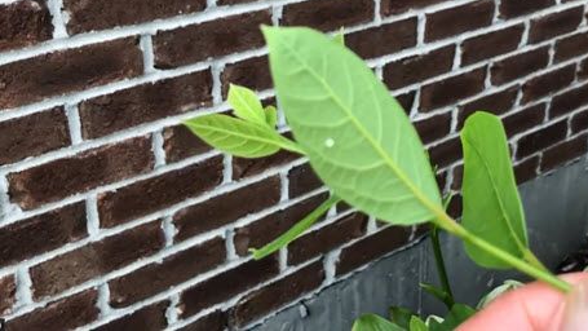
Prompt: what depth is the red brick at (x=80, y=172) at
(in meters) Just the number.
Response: 1.57

